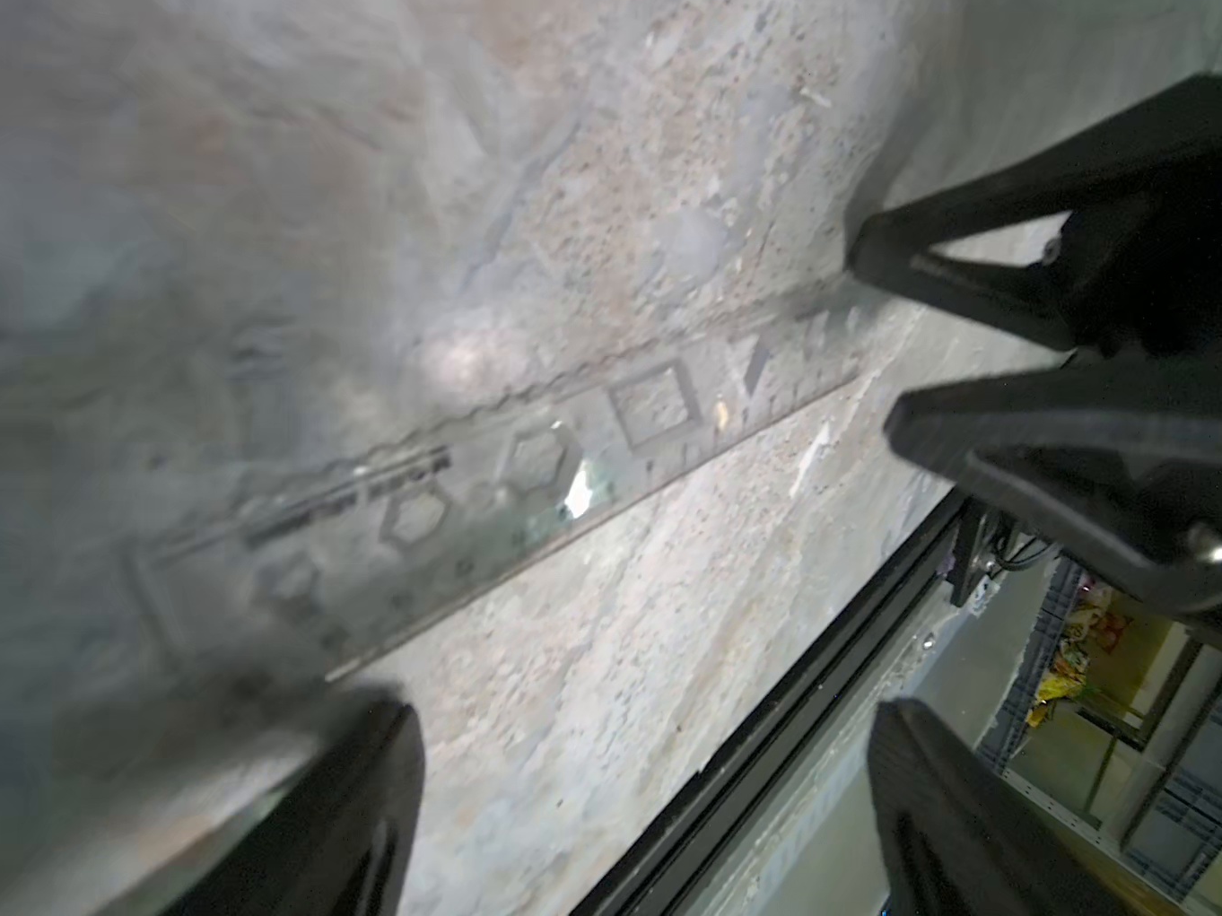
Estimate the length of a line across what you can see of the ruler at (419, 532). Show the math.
True span ≈ 15.9 cm
Endpoints: (163, 648), (870, 331)
Span in the image = √((870 - 163)² + (648 - 331)²) = 775 px
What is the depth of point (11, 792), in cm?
6.4
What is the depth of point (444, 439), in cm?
8.7
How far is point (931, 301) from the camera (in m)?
0.157
